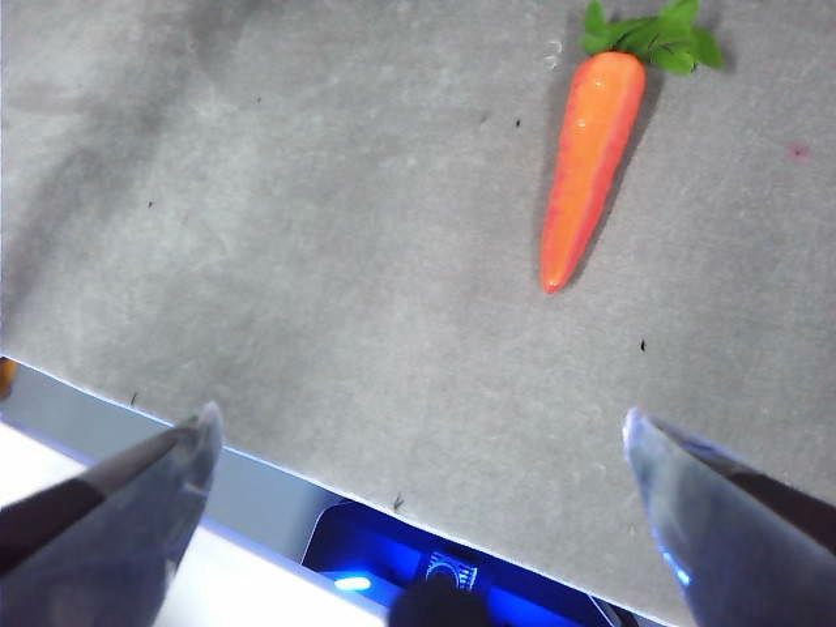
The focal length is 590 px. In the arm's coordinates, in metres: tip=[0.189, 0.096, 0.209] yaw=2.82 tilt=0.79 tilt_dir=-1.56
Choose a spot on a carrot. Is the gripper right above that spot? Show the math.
Carrot: at (608, 84)
Spot straight below the gripper: (546, 491)
Offset right in the picture ≈ 0.054 m
Offset up in the picture ≈ 0.212 m
Picture right, in the arm's axes = (cos(yaw), sin(yaw)) = (cos(2.82), sin(2.82)) = (-0.949, 0.316)
Picture up, in the arm's axes = (-sin(yaw), cos(yaw)) = (-0.316, -0.949)
Move = offset right * picture right + offset up * picture up = 0.054 * (-0.949, 0.316) + 0.212 * (-0.316, -0.949) = (-0.118, -0.184) m
New position = tip + move = (0.189, 0.096) + (-0.118, -0.184) = (0.071, -0.088) m
Length of the move = sqrt((-0.118)^2 + (-0.184)^2) = 0.219 m
Lined up (within 0.02 m)? 0.219 >= 0.02, so no
